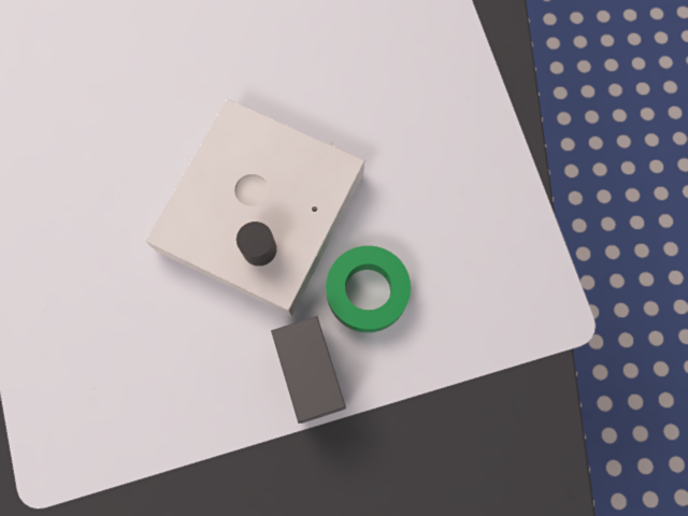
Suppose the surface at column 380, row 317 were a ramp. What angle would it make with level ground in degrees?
0 deg
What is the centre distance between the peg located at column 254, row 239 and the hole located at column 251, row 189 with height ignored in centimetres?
4.3 cm
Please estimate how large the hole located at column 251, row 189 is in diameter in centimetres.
2.3 cm
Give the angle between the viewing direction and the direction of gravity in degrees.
14 deg
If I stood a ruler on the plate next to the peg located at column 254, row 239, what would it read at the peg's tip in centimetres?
2.6 cm
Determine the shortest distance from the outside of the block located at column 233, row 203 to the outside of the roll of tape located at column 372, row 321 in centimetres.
1.1 cm
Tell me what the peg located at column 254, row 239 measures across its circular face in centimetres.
2.4 cm
